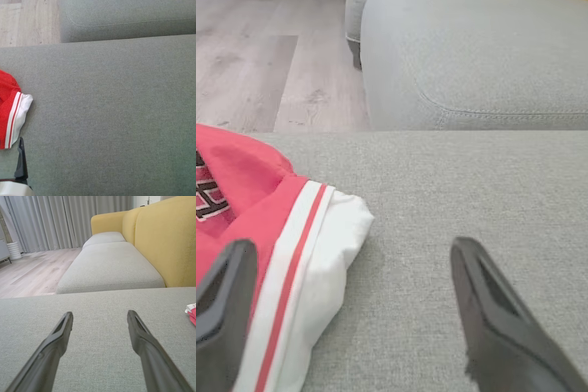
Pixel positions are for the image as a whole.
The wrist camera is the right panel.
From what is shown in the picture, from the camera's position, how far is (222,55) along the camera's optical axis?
201.6 cm

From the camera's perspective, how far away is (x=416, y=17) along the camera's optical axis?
0.999 meters

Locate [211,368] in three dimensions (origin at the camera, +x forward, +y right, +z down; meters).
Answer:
(0.072, -0.028, 0.027)

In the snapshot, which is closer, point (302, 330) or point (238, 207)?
point (302, 330)

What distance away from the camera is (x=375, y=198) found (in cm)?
34.0

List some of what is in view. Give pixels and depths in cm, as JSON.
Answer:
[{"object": "white hem", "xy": [303, 307], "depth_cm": 20.7}]

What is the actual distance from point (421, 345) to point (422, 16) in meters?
0.886

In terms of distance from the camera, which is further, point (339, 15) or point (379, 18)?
point (339, 15)

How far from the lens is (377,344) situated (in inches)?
9.01

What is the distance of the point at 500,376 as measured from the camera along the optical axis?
0.266 feet

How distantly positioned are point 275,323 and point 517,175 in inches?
9.55

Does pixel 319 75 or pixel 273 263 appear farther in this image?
pixel 319 75

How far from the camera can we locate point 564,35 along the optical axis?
85.0 centimetres

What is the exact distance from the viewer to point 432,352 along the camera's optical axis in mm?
227

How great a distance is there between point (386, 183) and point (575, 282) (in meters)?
0.148

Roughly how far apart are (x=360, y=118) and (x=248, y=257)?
4.640 ft

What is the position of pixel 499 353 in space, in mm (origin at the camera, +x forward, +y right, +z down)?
(80, 18, 26)

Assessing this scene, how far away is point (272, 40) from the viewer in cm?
224.5
